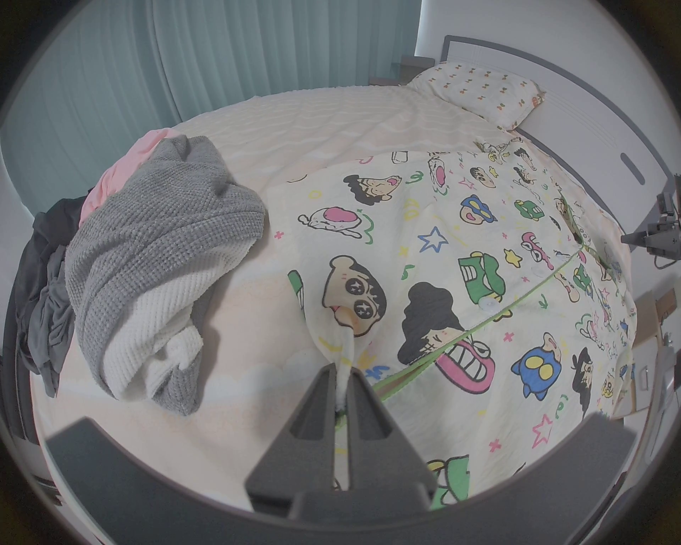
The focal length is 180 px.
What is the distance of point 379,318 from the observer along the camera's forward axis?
0.324 feet

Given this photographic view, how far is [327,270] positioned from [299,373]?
65mm

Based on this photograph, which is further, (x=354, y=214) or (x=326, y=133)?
(x=326, y=133)

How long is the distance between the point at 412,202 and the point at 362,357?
0.132 metres

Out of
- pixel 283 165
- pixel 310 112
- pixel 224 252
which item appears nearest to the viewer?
pixel 224 252

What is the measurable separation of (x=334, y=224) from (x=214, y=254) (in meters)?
0.089

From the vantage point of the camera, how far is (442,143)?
258 mm

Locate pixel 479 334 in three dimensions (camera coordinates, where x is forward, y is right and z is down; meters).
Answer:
(0.093, 0.086, 0.038)

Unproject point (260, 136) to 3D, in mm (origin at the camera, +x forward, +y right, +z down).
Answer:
(283, -150, -257)

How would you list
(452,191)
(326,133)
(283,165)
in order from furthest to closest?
(326,133)
(283,165)
(452,191)

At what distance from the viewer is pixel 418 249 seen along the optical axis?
12.9cm

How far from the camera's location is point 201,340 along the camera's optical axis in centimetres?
8.6

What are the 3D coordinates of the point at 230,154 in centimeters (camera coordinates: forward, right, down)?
(24.5, -18.0, -19.5)

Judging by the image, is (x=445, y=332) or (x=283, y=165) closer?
(x=445, y=332)

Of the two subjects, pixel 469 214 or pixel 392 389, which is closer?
pixel 392 389

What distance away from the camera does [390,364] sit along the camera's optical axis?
9.1cm

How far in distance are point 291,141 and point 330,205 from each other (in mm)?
200

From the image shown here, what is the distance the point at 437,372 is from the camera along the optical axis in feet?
0.271

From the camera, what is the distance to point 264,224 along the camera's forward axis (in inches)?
5.93

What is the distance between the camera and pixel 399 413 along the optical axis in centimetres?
7.2

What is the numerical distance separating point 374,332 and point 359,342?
0.011 m

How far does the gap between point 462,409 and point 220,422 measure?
0.137 m

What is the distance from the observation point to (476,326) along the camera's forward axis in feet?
0.315
